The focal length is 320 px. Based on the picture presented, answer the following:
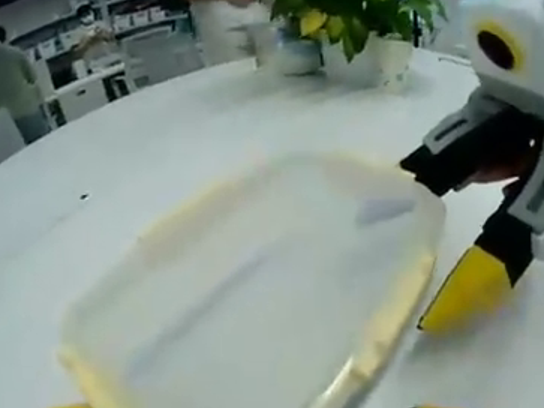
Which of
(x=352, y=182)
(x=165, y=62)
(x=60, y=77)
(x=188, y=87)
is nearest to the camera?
(x=352, y=182)

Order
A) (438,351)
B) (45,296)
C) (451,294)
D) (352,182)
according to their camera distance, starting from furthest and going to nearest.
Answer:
(45,296), (352,182), (438,351), (451,294)

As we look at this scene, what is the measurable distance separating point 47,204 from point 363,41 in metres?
0.610

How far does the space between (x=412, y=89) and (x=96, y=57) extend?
4200 mm

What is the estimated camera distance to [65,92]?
2.132 meters

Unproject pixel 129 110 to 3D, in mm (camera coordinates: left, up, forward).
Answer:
(348, 247, 715)

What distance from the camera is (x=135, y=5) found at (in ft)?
13.640

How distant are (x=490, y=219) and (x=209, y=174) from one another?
283 millimetres

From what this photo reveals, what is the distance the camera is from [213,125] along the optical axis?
49.1cm

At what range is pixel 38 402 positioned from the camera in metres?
0.134

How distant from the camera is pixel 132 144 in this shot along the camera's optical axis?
48.0 cm

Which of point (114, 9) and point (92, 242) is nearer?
point (92, 242)

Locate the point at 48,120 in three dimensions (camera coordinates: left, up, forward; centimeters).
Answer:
(182.8, 79.2, 211.4)

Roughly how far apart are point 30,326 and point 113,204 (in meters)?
0.166

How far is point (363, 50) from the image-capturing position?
1.923ft

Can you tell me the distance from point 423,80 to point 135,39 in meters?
2.441

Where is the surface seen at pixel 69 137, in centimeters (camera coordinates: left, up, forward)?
(47.5, 18.1, 63.7)

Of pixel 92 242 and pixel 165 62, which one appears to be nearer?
pixel 92 242

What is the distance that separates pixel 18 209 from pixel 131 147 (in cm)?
20.6

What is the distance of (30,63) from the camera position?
1.670 m

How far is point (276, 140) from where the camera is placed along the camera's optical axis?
0.410 meters

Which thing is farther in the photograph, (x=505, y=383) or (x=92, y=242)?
(x=92, y=242)

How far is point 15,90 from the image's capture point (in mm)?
1599
